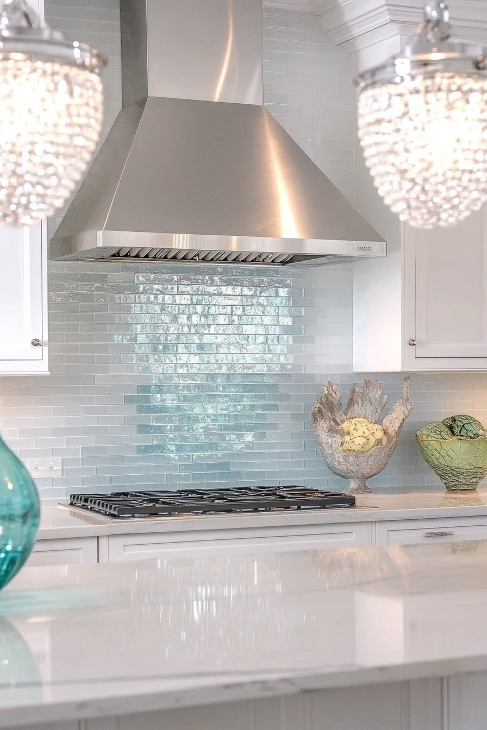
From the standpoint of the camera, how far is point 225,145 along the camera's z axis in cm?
347

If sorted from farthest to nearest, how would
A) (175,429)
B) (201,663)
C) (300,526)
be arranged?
(175,429) > (300,526) > (201,663)

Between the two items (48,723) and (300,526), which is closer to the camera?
(48,723)

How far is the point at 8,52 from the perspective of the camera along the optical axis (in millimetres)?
1430

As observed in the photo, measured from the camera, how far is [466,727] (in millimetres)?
1561

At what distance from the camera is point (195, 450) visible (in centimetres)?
393

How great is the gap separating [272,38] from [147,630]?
3.20 metres

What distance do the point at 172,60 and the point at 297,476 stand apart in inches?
70.8

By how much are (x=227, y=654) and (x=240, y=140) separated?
8.19ft

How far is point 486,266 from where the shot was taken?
3.98 m

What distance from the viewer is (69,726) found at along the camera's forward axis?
137 centimetres

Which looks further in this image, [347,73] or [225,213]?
[347,73]

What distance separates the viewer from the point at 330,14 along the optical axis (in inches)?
158

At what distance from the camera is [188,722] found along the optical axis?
1.42m

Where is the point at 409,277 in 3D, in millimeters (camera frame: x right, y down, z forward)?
(680, -361, 3848)

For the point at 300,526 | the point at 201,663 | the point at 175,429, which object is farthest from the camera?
the point at 175,429

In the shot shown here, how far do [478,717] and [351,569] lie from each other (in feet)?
1.58

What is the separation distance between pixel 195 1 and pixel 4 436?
181 cm

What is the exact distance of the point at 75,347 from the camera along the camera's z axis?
12.3ft

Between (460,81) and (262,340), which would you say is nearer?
(460,81)

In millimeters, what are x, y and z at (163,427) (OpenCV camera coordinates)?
(-331, 257, 3869)

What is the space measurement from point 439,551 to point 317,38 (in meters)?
2.72

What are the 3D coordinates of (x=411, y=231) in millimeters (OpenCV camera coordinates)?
(691, -548, 3846)
